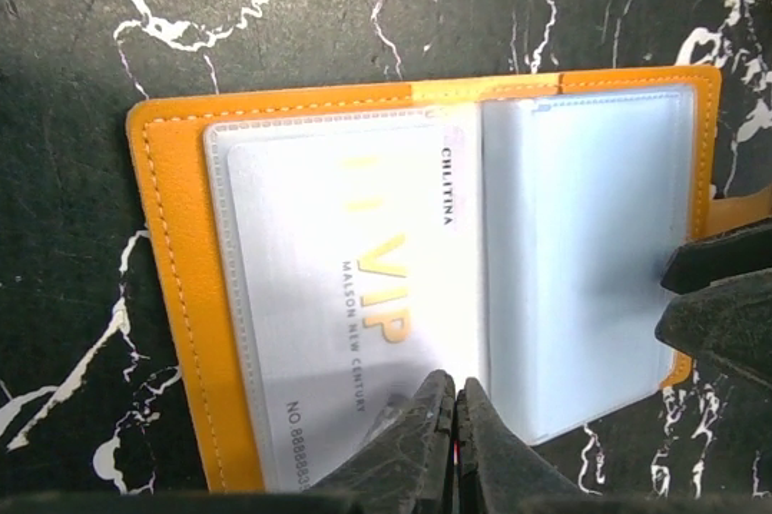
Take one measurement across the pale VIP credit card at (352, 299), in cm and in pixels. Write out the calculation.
Real span ≈ 6.1 cm
Edges: (232, 309), (482, 289)
Span in the image = √((482 - 232)² + (309 - 289)²) = 251 px
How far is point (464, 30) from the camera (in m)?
0.145
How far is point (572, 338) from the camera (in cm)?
17.4
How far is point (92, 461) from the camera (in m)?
0.131
